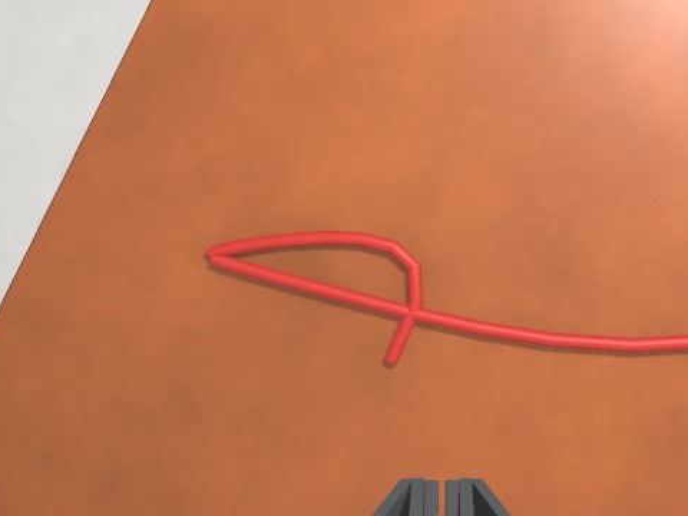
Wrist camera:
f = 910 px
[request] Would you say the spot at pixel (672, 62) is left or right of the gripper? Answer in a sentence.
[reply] With respect to the fingers, the spot at pixel (672, 62) is located on the right.
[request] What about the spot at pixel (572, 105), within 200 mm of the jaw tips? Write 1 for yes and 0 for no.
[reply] 0
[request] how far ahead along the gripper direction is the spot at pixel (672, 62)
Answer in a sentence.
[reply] In the gripper's forward direction, the gap from the tips to the spot at pixel (672, 62) measures 306 mm.
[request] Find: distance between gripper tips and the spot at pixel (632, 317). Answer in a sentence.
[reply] The spot at pixel (632, 317) sits 307 mm from the gripper's fingertips.
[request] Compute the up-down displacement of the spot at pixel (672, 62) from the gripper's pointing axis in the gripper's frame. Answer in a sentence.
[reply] In the end effector frame, the vertical misalignment between the approach axis and the spot at pixel (672, 62) is 5 mm up.
